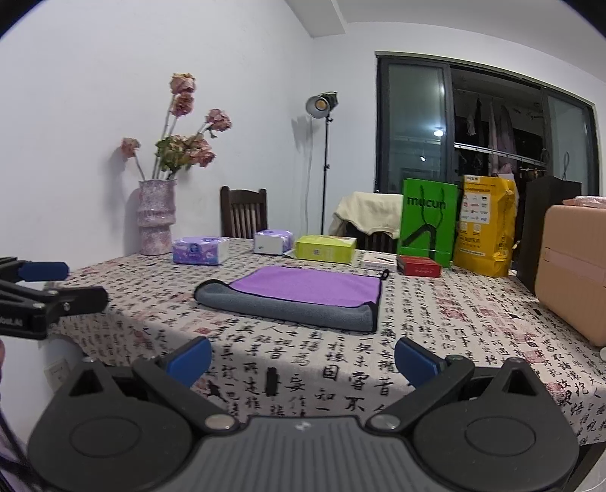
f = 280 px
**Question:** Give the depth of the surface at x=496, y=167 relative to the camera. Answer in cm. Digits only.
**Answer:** 261.2

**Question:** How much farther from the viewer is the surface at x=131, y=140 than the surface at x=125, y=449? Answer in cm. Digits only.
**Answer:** 62.9

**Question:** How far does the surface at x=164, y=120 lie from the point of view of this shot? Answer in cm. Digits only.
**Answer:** 84.4

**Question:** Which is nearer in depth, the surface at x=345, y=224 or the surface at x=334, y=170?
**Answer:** surface at x=345, y=224

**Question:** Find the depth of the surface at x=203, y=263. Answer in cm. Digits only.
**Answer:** 70.6

